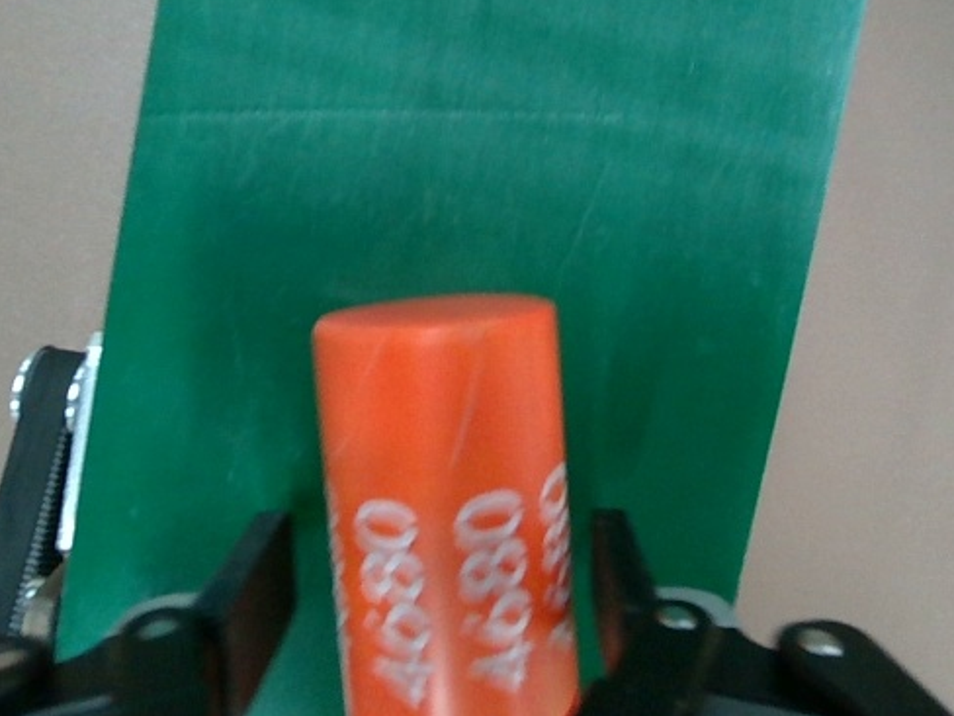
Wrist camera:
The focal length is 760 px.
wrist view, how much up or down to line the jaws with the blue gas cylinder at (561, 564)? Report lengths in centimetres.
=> no blue gas cylinder visible
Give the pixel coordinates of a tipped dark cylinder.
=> tipped dark cylinder not found
